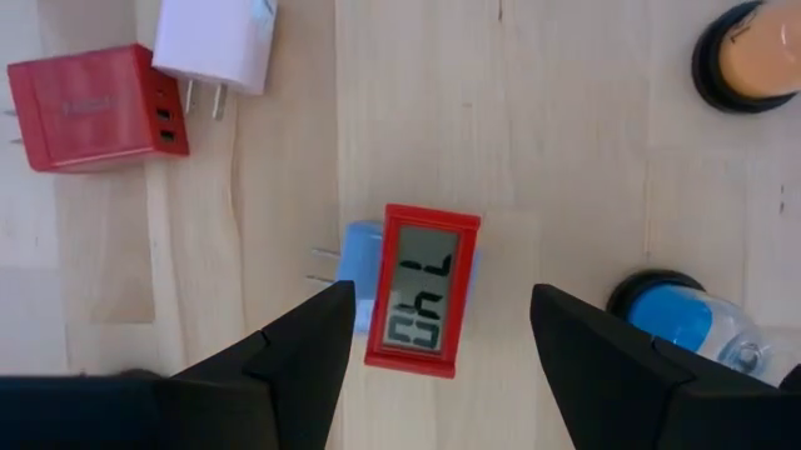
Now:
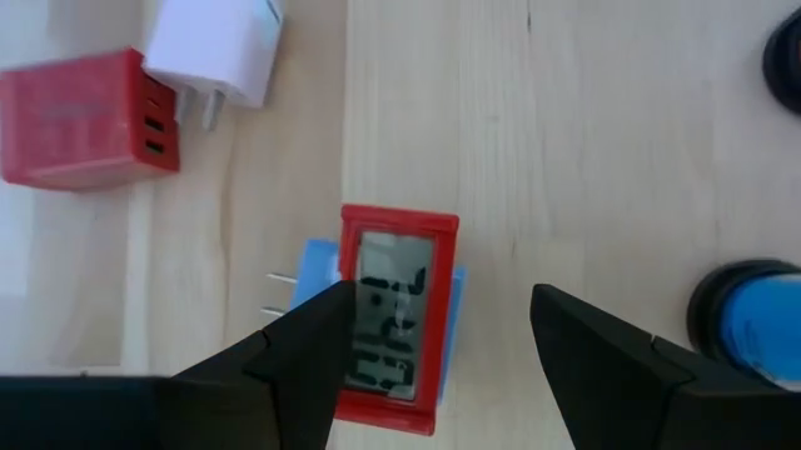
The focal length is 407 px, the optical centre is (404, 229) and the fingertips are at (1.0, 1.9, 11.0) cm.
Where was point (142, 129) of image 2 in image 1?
[155, 121]
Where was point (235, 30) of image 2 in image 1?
[236, 29]
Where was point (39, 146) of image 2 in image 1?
[60, 137]
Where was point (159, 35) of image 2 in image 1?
[164, 34]
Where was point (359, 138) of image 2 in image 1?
[352, 123]
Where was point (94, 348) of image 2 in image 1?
[128, 308]
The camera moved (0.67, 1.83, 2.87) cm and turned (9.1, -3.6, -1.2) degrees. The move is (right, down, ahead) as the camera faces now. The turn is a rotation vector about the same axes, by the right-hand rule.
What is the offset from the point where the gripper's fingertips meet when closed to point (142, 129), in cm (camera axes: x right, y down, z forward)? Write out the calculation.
Match in image 1: (155, 121)
Lens distortion: small
With the camera's turn undone = (155, 121) rotated by (-9.1, 3.6, 1.2) degrees = (197, 186)
Shift in y = 186 - 129 = 57 px
Pixels from centre = 186 - 229 = -43 px
Depth = (focal length · move down - pixels from centre · move ahead) / shift = (407 · 1.83 - (-43) · 2.87) / 57 = (744.81 - (-123.41)) / 57 = 868.22 / 57 = 15.2 cm
Right of the camera = (x - centre x) · depth / focal length = (142 - 404) · 15.2 / 407 = -9.8 cm
Down from the camera = (y - centre y) · depth / focal length = (129 - 229) · 15.2 / 407 = -3.7 cm
From the fingertips = (right, down, depth) - fingertips = (-9.8, -3.7, 15.2) - (1.0, 1.9, 11.0) = (-10.8, -5.6, 4.2) cm
Would the fingertips close on that exact spot? no
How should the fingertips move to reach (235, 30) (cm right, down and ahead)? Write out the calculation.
Match in image 1: (236, 29)
Lens distortion: small
With the camera's turn undone = (236, 29) rotated by (-9.1, 3.6, 1.2) degrees = (278, 105)
Shift in y = 105 - 30 = 75 px
Pixels from centre = 105 - 229 = -124 px
Depth = (focal length · move down - pixels from centre · move ahead) / shift = (407 · 1.83 - (-124) · 2.87) / 75 = (744.81 - (-355.88)) / 75 = 1100.69 / 75 = 14.7 cm
Right of the camera = (x - centre x) · depth / focal length = (235 - 404) · 14.7 / 407 = -6.1 cm
Down from the camera = (y - centre y) · depth / focal length = (30 - 229) · 14.7 / 407 = -7.2 cm
From the fingertips = (right, down, depth) - fingertips = (-6.1, -7.2, 14.7) - (1.0, 1.9, 11.0) = (-7.1, -9.1, 3.7) cm
Would the fingertips close on that exact spot? no
